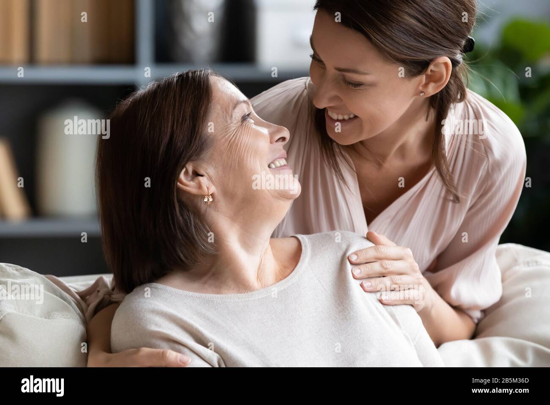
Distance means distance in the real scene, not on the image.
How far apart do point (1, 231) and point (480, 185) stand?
1824mm

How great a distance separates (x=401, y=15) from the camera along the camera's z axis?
1.03 m

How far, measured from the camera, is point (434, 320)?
1.25 metres

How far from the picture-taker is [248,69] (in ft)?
7.61

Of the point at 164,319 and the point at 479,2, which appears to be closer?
the point at 164,319

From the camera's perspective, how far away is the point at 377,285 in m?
1.10

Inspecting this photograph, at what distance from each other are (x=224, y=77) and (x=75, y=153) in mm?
1382

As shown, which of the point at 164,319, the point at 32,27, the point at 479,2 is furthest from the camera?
the point at 32,27

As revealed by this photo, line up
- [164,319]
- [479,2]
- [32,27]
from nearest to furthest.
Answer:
[164,319] < [479,2] < [32,27]

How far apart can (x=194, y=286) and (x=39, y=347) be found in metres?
0.27

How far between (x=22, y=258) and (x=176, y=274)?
5.95 ft

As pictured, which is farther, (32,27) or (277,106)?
(32,27)

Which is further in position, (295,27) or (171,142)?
(295,27)

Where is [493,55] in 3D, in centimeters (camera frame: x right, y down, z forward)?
(95, -64, 257)

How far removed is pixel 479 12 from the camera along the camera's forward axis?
1182 millimetres

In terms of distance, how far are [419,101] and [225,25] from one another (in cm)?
127

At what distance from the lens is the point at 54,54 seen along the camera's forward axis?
2248 millimetres

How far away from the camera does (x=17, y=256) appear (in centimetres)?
259

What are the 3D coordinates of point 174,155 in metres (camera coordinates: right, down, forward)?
(-0.17, -0.08, 1.00)

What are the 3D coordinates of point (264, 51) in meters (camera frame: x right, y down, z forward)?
(-0.04, -0.59, 2.31)

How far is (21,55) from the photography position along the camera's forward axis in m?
2.21

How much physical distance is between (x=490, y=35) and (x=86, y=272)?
217cm

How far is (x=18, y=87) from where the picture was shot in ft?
8.21
